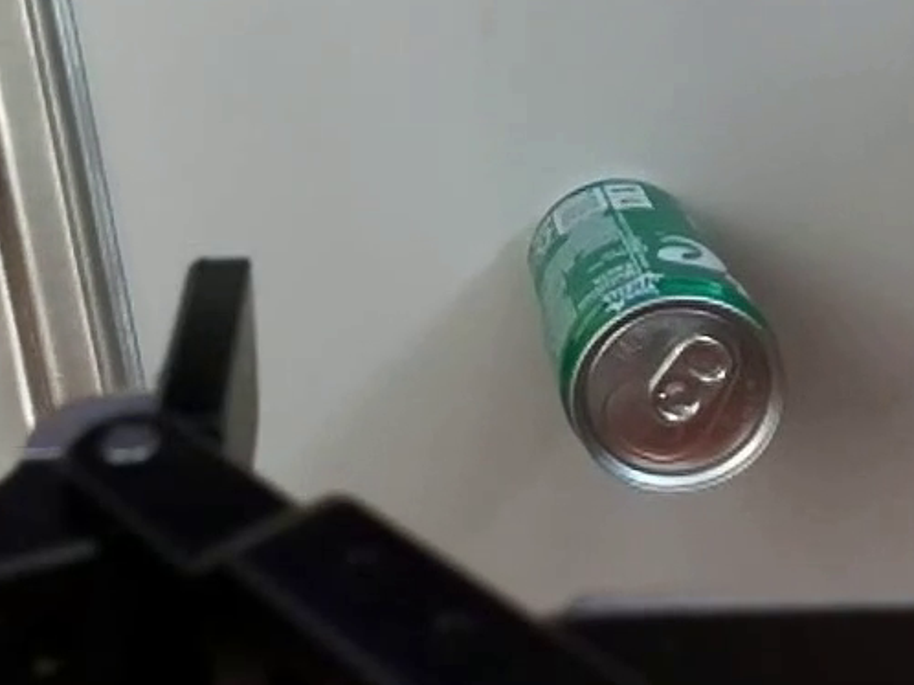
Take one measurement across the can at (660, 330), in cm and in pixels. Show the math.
Actual size ≈ 5.3 cm
Endpoints: (552, 361), (754, 305)
Apparent size = √((754 - 552)² + (361 - 305)²) = 210 px
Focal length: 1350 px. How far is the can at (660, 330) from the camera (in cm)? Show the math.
Distance from the camera = focal length · actual size / apparent size = 1350 · 5.3 / 210 = 34.1 cm
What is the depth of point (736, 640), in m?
0.09
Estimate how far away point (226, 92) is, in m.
0.42
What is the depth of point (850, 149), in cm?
42.3
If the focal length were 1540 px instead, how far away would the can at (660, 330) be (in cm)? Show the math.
Distance from the camera = focal length · actual size / apparent size = 1540 · 5.3 / 210 = 38.9 cm
